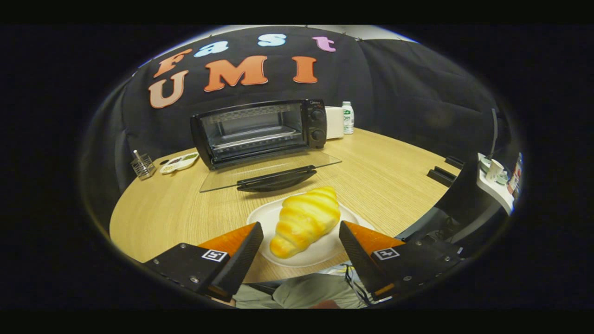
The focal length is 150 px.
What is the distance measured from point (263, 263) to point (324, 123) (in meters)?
0.40

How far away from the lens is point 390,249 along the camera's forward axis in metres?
0.08

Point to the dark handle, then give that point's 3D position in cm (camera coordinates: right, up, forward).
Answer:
[276,179], at (-4.1, -1.3, 25.5)

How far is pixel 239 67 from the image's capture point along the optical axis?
23.49 inches

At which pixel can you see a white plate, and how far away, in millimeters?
(325, 253), 160 millimeters

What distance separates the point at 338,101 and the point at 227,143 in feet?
2.83

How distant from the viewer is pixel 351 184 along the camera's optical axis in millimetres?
296

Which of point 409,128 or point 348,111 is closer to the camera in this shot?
point 348,111

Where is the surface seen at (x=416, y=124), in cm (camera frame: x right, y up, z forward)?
(70.6, 34.6, 68.0)

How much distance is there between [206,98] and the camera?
63.6 cm

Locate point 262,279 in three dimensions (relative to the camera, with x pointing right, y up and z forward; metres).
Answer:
(-0.045, -0.143, 0.132)

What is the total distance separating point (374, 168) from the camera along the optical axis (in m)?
0.35

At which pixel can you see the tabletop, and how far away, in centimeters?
(385, 171), 33.0 centimeters

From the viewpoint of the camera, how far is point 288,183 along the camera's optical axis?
271mm

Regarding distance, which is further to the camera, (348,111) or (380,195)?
(348,111)

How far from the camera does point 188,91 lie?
0.56 metres

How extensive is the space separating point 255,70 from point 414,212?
98.7 cm

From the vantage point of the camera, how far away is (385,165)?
0.36m

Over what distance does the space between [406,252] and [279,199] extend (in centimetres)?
23.0

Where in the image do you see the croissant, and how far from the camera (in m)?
[305, 221], 0.153 m

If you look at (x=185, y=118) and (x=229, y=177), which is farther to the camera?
(x=185, y=118)

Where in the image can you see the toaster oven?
[260,132]
